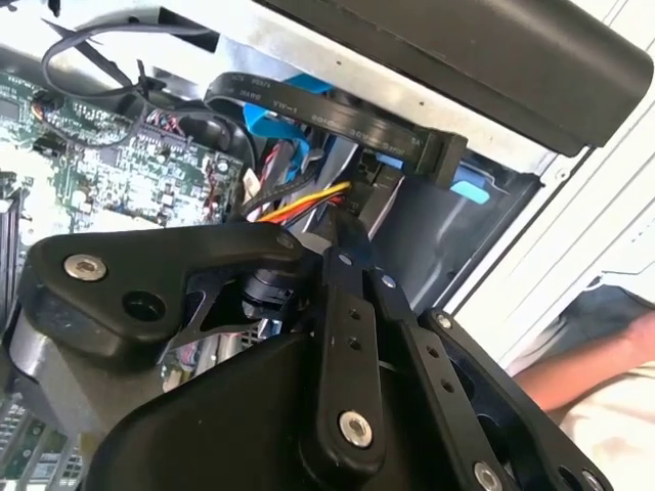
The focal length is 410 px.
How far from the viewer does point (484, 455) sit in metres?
0.07

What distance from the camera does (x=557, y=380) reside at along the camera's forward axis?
2.532ft

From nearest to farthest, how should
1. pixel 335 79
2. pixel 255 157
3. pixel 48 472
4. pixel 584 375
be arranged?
pixel 335 79 < pixel 255 157 < pixel 48 472 < pixel 584 375

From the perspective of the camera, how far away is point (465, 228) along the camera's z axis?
0.19 metres

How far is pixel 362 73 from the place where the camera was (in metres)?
0.12

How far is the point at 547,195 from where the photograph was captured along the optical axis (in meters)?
0.15

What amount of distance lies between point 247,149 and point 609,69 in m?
0.22

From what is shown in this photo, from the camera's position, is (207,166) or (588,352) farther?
(588,352)

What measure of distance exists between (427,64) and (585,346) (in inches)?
33.32

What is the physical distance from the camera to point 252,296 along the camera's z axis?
10.7 centimetres

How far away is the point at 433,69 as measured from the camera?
0.386ft

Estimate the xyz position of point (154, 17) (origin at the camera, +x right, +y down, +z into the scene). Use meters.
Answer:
(-0.069, -0.091, 0.161)

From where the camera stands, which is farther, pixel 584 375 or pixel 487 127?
pixel 584 375

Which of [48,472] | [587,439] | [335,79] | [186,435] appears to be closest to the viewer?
[186,435]

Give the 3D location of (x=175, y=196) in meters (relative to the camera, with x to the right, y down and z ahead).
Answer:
(-0.111, -0.035, 0.296)

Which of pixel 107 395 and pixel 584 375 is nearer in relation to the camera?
pixel 107 395

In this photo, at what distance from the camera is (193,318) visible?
9.3 centimetres

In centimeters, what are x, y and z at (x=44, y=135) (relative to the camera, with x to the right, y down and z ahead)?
(-18.4, -7.1, 26.1)

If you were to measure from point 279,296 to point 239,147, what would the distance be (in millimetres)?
202

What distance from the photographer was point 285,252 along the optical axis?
106 mm

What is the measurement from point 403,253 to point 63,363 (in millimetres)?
187

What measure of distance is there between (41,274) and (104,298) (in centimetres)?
1.0

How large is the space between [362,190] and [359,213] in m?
0.01
